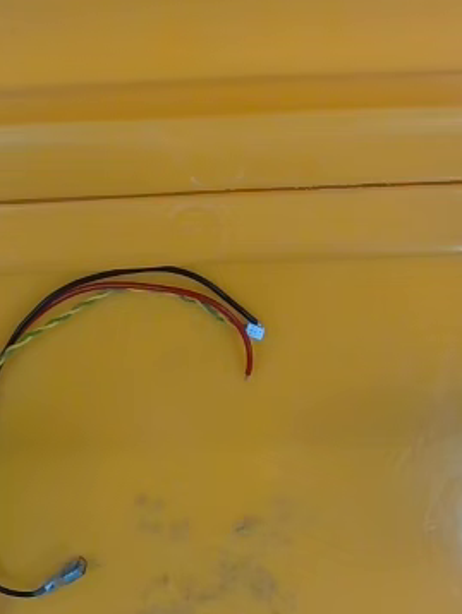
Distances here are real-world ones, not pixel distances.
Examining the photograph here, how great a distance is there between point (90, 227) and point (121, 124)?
0.022m

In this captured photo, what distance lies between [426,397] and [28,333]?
13.4 cm

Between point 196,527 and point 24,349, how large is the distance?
0.294 feet

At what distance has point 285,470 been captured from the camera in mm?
238

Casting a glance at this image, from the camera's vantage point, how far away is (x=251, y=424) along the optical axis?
0.757 feet

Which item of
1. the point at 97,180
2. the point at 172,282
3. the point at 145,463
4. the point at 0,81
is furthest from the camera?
the point at 145,463

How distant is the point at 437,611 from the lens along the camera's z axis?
26.3 centimetres

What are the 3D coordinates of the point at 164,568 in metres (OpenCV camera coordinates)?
(-0.025, 0.097, 0.250)

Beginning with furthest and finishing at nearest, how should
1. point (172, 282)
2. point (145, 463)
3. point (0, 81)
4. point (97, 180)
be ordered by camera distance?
point (145, 463) > point (172, 282) > point (0, 81) > point (97, 180)

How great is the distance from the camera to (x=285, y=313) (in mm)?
218

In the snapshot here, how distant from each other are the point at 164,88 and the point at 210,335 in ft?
0.253

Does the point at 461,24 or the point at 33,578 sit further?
the point at 33,578

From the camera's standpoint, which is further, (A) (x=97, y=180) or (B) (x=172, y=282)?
(B) (x=172, y=282)

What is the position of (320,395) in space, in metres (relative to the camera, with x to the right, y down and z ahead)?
(0.030, 0.030, 0.229)

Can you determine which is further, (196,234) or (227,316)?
(227,316)

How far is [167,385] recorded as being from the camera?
8.84 inches

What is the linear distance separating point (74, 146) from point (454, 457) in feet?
0.569

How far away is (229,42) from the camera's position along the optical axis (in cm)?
18.9

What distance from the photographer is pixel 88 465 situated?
233 millimetres

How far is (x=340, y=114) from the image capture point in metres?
0.135

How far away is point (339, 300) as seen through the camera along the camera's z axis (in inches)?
8.56

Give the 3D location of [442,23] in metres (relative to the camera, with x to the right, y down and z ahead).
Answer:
(0.059, -0.079, 0.191)
